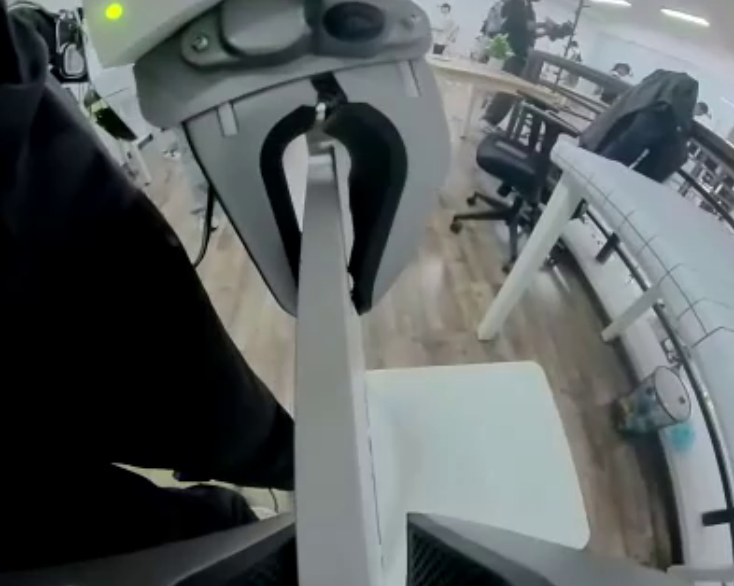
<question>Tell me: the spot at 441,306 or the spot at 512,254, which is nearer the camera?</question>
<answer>the spot at 441,306</answer>
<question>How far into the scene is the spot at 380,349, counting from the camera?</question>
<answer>approx. 102.5cm</answer>
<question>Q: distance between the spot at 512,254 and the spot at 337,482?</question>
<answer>approx. 157.4cm</answer>
